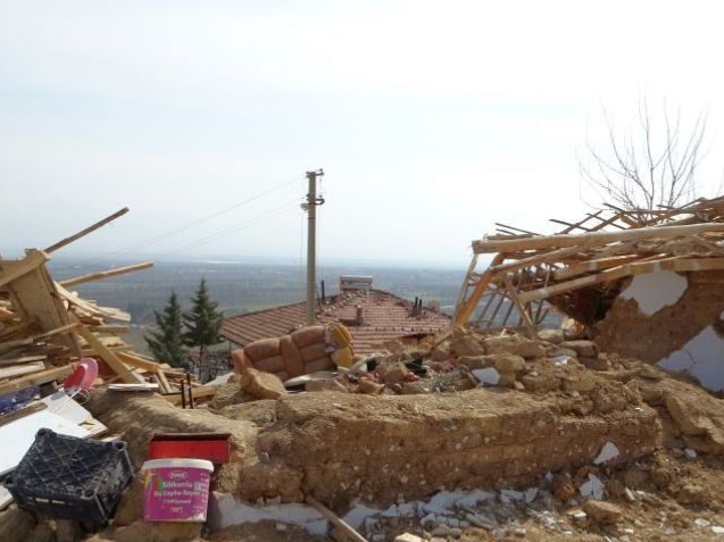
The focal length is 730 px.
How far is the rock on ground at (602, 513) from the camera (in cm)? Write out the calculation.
Opposite edges: (582, 509), (622, 516)
Physical span ≈ 29.1 cm
Apparent span = sqrt((622 - 582)^2 + (516 - 509)^2) = 41 px
Depth = focal length * physical span / apparent span = 730 * 29.1 / 41 = 518.1 cm
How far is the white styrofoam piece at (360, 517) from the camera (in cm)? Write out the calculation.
Opposite edges: (372, 506), (356, 528)
Physical span ≈ 18.6 cm
Apparent span = sqrt((372 - 356)^2 + (528 - 506)^2) = 27 px
Depth = focal length * physical span / apparent span = 730 * 18.6 / 27 = 502.9 cm
